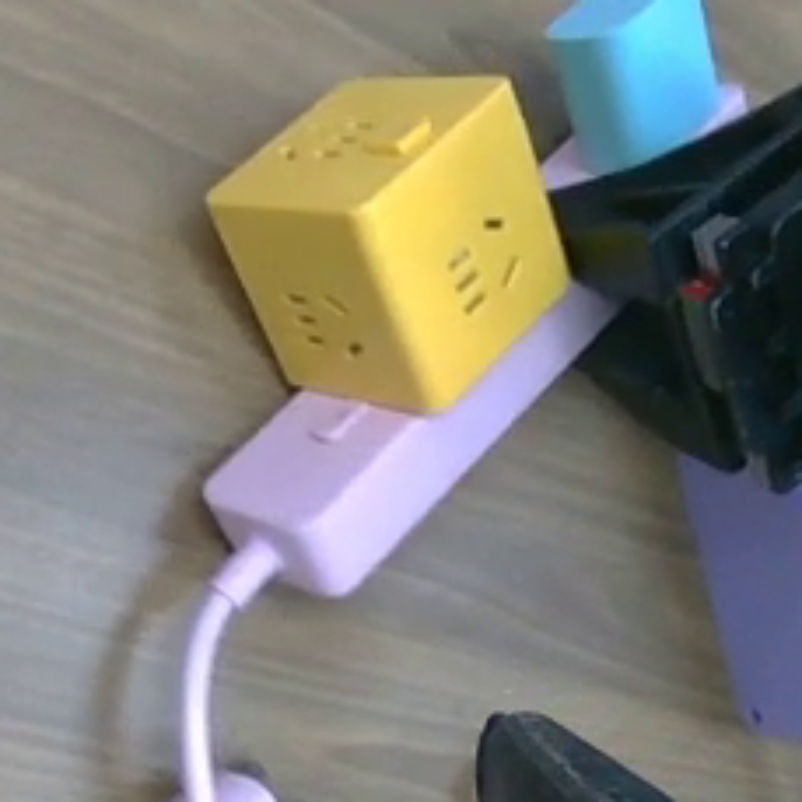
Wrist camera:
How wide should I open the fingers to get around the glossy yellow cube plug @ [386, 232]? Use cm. 7.7
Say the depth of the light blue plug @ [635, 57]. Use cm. 35.7
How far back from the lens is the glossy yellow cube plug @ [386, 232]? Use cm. 31.2
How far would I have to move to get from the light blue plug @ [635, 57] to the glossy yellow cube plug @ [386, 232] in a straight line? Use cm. 10.3
